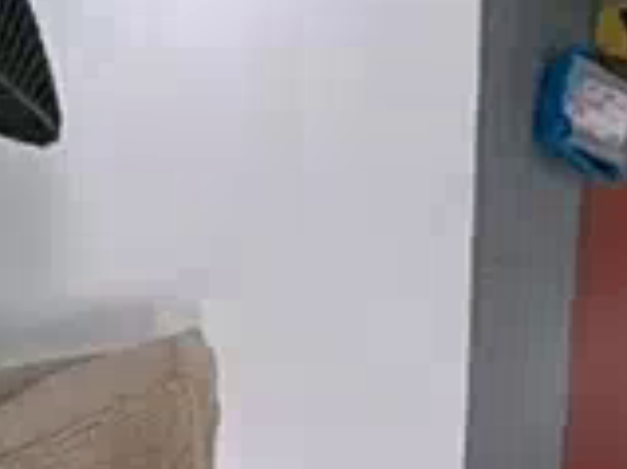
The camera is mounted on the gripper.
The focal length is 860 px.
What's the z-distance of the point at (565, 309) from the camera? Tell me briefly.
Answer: Estimated at 2038 mm.
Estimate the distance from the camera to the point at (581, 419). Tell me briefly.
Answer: Estimated at 2153 mm.
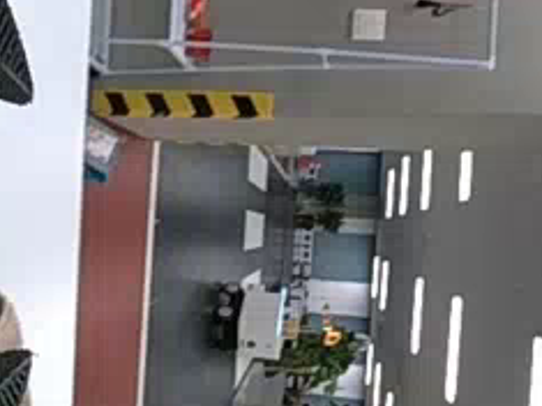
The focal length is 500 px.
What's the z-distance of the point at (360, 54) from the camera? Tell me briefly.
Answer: Estimated at 1801 mm.
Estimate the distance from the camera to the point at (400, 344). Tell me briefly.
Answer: Estimated at 9594 mm.
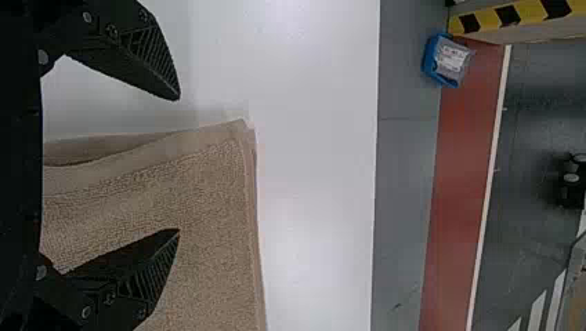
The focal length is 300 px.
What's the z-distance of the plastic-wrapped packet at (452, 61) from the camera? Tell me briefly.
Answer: Estimated at 1638 mm.
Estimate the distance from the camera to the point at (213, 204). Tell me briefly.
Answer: Estimated at 230 mm.
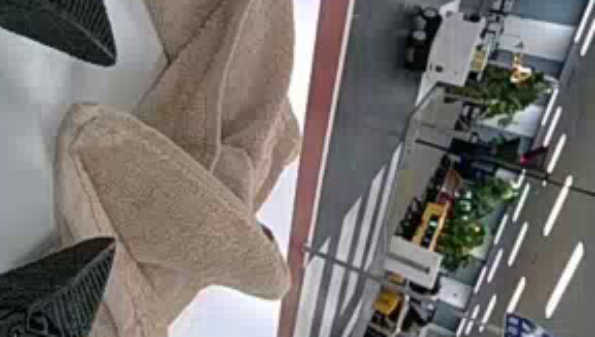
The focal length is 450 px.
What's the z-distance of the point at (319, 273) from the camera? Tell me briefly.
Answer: Estimated at 4505 mm.
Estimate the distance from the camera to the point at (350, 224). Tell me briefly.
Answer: Estimated at 5061 mm.
